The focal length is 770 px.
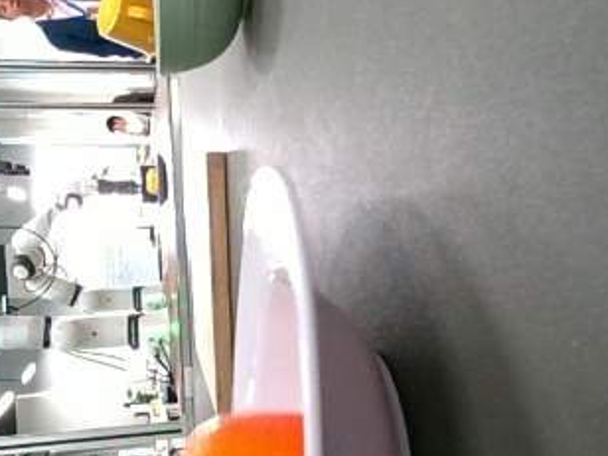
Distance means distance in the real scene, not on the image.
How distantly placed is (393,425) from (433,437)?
0.041ft

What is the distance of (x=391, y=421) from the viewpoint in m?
0.18

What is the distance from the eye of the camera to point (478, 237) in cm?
16.0

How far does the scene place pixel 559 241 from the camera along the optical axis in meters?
0.13

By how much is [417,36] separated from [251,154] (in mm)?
296

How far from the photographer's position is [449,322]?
17.6 cm

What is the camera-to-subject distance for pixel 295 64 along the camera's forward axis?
1.147ft

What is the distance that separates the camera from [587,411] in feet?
0.39

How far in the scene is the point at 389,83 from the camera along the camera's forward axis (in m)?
0.21

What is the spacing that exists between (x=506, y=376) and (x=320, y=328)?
0.159ft

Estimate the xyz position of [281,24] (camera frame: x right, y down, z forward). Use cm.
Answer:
(-1.0, -9.9, 38.2)

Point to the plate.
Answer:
(283, 297)

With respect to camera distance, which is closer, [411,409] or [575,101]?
[575,101]

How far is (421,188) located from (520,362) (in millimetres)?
62

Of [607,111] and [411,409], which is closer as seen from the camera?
[607,111]

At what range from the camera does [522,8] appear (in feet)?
0.46

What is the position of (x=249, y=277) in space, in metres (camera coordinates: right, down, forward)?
(-0.020, 0.019, 0.295)

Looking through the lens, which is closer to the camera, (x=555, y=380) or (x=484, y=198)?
(x=555, y=380)
